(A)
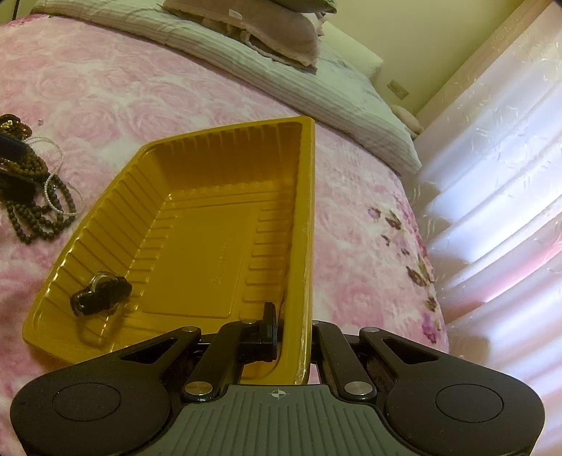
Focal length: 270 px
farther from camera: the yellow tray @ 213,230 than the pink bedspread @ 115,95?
No
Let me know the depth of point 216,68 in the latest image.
63.9 cm
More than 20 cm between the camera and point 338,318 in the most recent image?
Yes
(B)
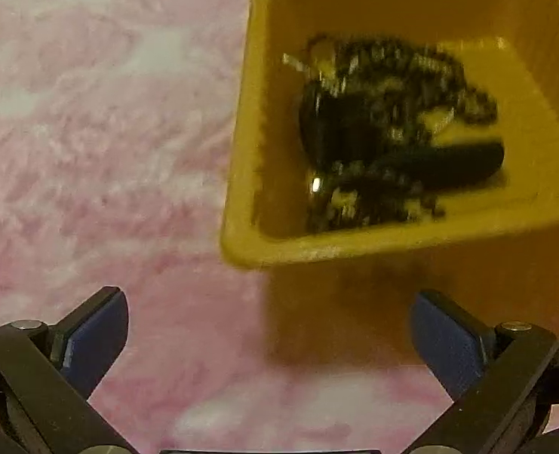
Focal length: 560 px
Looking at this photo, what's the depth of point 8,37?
47.7 cm
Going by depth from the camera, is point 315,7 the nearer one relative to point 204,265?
No
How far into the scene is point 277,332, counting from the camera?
24.0 cm
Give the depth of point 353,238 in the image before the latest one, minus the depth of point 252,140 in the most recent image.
21.9 cm
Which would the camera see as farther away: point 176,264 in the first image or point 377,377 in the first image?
Point 176,264 in the first image
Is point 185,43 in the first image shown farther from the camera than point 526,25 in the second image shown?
Yes
